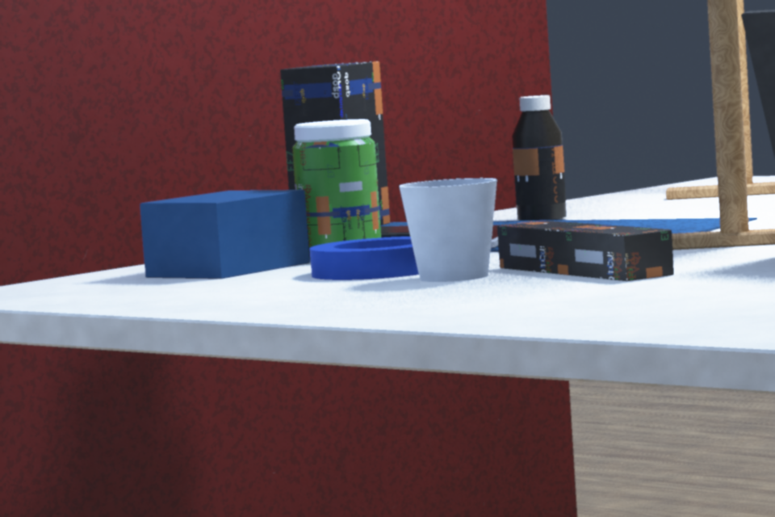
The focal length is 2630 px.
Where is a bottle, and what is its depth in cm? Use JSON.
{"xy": [538, 162], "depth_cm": 262.0}
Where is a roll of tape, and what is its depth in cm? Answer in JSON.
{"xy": [364, 259], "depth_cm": 218.6}
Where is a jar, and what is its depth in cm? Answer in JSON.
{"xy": [337, 180], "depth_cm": 234.5}
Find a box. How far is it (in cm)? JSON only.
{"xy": [586, 250], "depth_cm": 208.5}
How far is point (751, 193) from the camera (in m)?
2.783
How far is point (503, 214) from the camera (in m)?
2.760
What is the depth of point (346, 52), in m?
3.021
